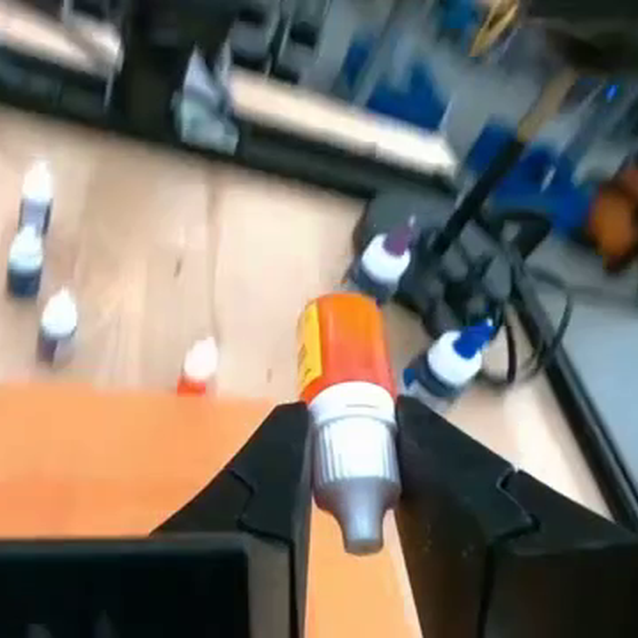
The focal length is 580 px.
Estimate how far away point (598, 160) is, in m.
3.114
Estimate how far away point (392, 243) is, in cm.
34.8
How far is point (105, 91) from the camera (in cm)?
47.6
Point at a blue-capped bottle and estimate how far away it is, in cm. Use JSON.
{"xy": [442, 371], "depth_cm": 31.6}
